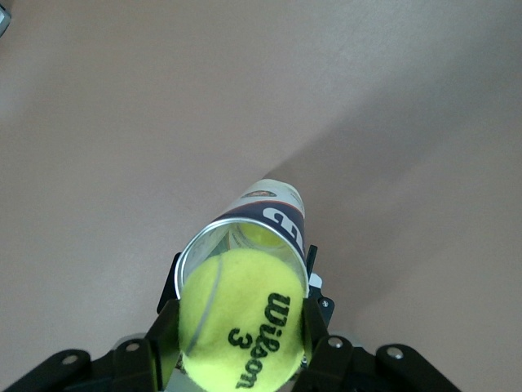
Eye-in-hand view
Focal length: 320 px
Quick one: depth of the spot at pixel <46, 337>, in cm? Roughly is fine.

46 cm

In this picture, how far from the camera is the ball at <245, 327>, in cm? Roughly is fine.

13 cm

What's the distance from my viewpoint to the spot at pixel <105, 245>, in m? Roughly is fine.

0.42 m

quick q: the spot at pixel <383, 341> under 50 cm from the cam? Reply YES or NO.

YES

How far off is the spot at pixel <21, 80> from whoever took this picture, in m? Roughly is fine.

0.39 m

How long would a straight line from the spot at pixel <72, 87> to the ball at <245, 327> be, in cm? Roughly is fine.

39 cm

